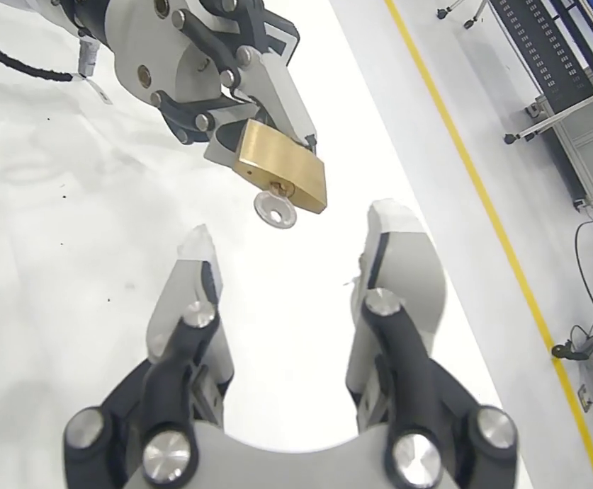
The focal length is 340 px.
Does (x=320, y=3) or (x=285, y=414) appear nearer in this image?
(x=285, y=414)

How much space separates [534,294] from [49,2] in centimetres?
229.8

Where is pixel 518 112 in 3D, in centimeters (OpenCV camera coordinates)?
(170.2, -101.1, 256.8)

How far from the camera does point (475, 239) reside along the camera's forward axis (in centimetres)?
179.2

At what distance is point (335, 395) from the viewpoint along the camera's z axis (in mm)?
366

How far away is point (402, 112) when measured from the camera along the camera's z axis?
6.007 ft

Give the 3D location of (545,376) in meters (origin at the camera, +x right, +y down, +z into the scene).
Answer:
(1.255, 0.667, 1.734)

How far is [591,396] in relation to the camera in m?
1.90

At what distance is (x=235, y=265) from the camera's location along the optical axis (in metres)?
0.35

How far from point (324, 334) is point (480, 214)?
1817mm

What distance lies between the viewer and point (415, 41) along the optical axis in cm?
215.8

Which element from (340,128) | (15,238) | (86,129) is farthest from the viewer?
(340,128)

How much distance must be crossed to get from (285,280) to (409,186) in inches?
10.43

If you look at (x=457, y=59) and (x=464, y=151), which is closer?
(x=464, y=151)

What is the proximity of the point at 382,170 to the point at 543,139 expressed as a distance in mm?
2863

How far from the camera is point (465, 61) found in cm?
242.2

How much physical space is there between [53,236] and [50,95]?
147 mm

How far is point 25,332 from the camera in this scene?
25.0 cm

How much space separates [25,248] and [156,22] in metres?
0.22

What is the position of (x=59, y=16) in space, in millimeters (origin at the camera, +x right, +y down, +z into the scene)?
(-138, -133, 176)

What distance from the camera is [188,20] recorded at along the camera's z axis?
14.0cm

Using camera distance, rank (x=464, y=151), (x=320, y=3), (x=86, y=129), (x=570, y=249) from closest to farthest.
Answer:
(x=86, y=129) → (x=320, y=3) → (x=464, y=151) → (x=570, y=249)

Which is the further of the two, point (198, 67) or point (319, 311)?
point (319, 311)
